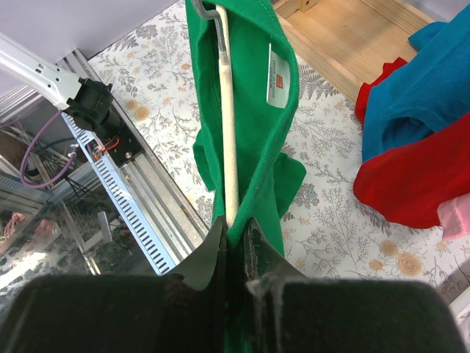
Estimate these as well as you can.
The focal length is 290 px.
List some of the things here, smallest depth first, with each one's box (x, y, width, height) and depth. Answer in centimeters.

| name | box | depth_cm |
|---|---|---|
| pink cloth | [438, 193, 32, 47] | 29.0 |
| blue cloth | [362, 5, 108, 158] | 31.0 |
| red cloth | [353, 58, 117, 170] | 35.3 |
| wooden box | [274, 0, 160, 101] | 67.3 |

